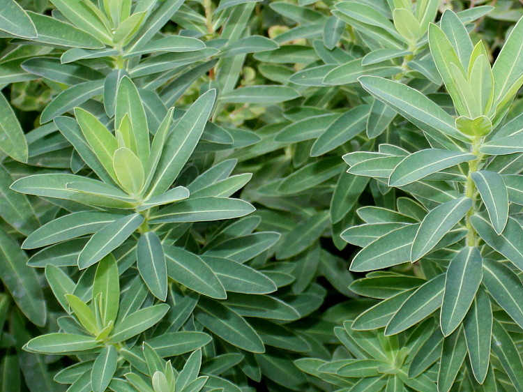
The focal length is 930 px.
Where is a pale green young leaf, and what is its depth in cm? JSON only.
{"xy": [181, 142], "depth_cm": 58.6}
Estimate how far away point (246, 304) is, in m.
0.669
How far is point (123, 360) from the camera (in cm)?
60.2
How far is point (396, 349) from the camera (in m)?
0.632
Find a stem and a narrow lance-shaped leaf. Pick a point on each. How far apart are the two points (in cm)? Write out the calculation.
Stem: at (471, 191), depth ≈ 56.5 cm
Narrow lance-shaped leaf: at (411, 105), depth ≈ 54.0 cm
Offset across the image ≈ 6.3 cm
Depth offset = 56.5 - 54.0 = 2.5 cm
Straight-line distance = √(offset across the image² + depth offset²) = √(6.3² + 2.5²) = 6.8 cm
